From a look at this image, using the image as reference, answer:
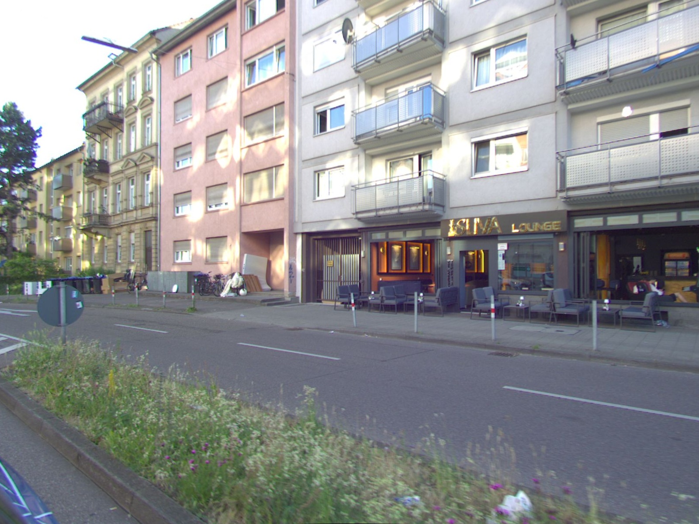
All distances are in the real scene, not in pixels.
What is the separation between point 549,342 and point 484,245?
18.4 feet

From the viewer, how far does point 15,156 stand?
34712mm

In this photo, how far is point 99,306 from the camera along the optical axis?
20682 mm

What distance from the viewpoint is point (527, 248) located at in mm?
13465

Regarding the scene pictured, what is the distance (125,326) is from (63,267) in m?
33.8

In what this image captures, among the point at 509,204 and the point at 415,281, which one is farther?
the point at 415,281

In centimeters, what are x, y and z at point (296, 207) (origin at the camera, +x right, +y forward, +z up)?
(-242, 2004, 243)

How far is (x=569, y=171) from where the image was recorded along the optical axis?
11.8 meters

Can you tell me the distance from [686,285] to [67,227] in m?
45.0

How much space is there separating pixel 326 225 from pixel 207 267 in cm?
959

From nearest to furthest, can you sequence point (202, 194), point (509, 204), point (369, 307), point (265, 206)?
1. point (509, 204)
2. point (369, 307)
3. point (265, 206)
4. point (202, 194)

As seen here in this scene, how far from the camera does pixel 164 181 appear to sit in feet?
92.8

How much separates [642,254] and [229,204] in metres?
19.3

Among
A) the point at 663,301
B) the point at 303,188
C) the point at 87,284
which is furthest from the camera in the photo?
the point at 87,284

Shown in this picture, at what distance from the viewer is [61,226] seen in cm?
4093

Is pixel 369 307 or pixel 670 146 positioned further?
pixel 369 307

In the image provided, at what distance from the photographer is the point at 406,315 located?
14620 mm

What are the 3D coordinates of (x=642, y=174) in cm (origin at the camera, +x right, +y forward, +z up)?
(713, 1051, 207)

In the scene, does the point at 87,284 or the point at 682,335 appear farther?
the point at 87,284

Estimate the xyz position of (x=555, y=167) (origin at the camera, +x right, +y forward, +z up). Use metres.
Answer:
(5.99, 12.64, 2.68)

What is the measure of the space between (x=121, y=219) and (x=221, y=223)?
508 inches

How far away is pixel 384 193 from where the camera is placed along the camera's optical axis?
15.6m

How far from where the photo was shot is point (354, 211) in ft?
54.8
